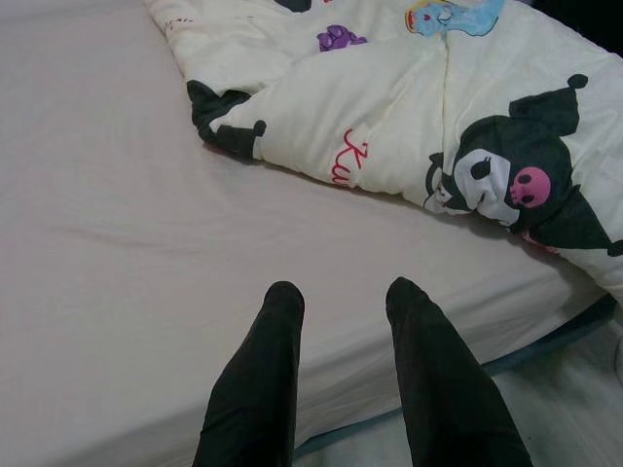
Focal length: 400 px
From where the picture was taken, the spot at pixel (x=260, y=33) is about twenty-three inches away.
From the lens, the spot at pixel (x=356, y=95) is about seventeen inches away.
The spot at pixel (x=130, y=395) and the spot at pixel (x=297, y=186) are eleven inches apart.
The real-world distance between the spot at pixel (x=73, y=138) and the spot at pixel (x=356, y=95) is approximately fifteen inches.
